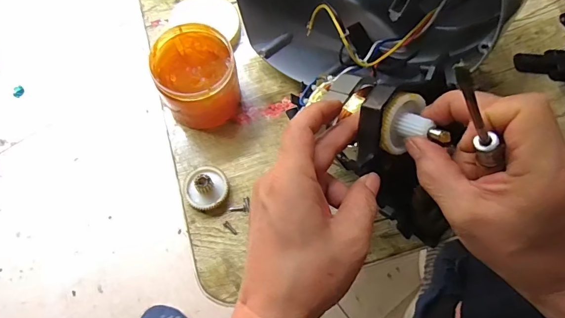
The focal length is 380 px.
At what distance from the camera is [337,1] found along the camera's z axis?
1.541 feet

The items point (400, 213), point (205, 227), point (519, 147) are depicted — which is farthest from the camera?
point (205, 227)

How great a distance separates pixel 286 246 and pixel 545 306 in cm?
17.0

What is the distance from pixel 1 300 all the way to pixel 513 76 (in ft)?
3.223

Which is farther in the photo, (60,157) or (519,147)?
(60,157)

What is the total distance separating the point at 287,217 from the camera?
229 millimetres

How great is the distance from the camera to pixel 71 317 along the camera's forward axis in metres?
0.770

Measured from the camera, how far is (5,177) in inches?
34.26

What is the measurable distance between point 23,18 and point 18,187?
0.516m

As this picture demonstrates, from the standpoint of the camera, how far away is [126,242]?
2.711 ft

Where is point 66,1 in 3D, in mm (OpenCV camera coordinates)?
(-632, -460, 1084)

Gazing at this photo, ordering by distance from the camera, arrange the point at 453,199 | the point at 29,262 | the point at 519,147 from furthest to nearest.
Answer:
the point at 29,262 > the point at 453,199 > the point at 519,147

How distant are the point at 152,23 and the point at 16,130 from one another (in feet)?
2.173

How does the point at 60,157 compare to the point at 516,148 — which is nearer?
the point at 516,148

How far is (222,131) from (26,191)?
0.693 meters

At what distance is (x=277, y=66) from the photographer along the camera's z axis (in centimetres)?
43.0

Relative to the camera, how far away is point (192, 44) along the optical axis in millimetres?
399

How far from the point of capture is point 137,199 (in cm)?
84.9

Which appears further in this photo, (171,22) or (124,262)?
(124,262)

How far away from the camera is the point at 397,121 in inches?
11.45

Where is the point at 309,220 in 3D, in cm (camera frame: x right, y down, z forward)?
(1.5, 3.6, 23.1)

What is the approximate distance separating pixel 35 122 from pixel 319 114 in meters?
0.910

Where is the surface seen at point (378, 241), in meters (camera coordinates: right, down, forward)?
(0.094, 0.081, 0.388)
